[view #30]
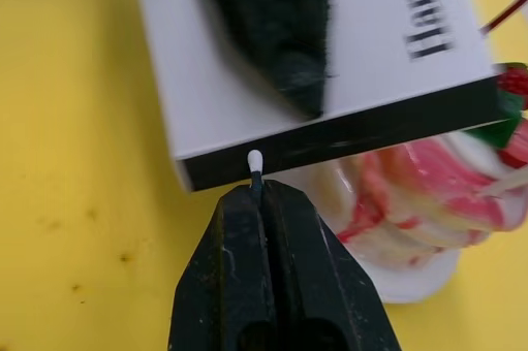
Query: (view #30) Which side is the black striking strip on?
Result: right
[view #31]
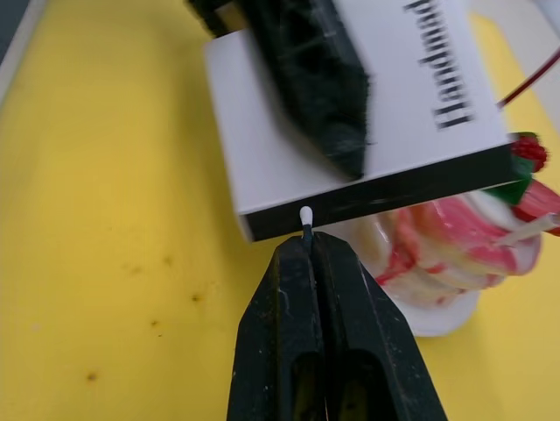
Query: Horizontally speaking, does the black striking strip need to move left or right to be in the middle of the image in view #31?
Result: left
